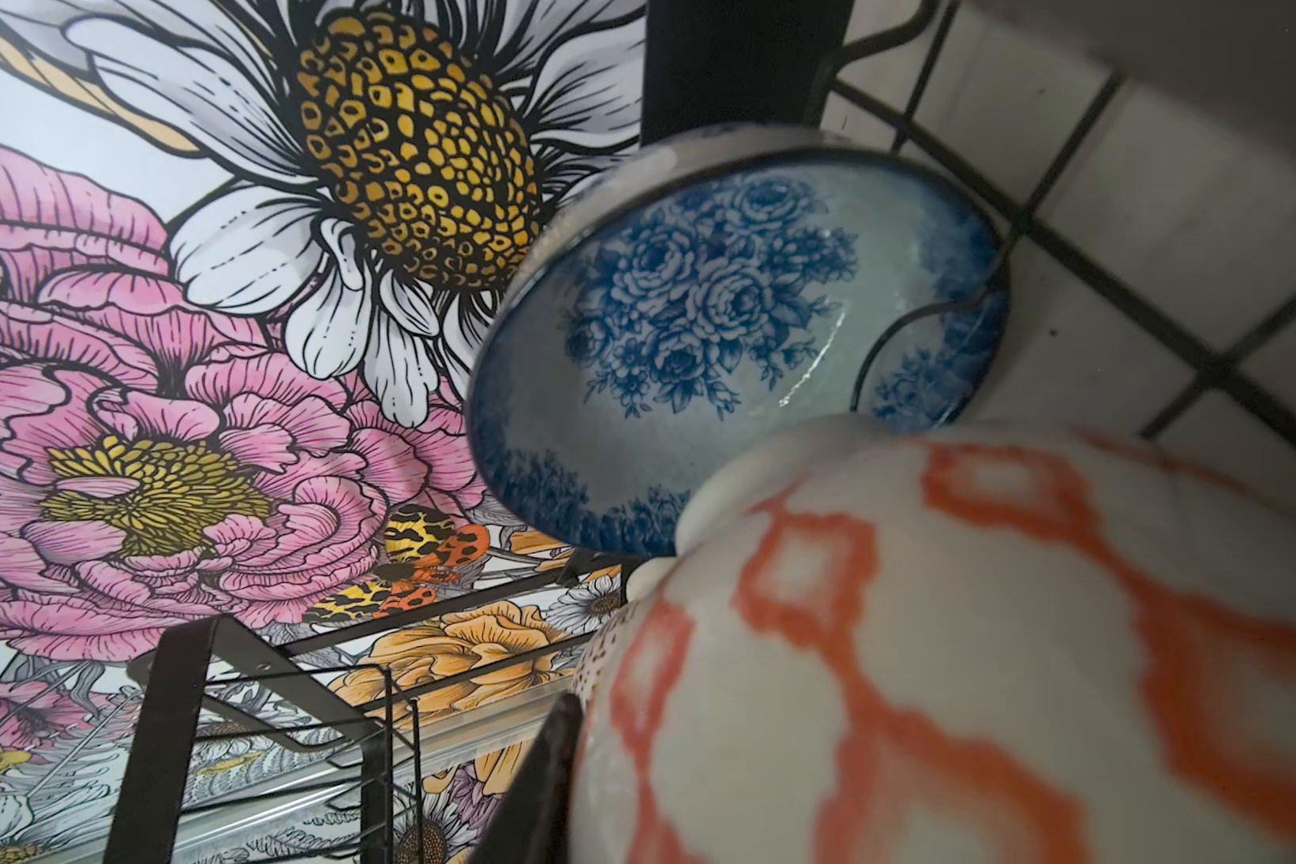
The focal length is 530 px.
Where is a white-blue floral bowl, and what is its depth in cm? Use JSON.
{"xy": [709, 289], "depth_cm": 15.4}
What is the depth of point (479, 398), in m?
0.108
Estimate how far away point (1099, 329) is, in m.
0.104
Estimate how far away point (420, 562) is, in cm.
39.6
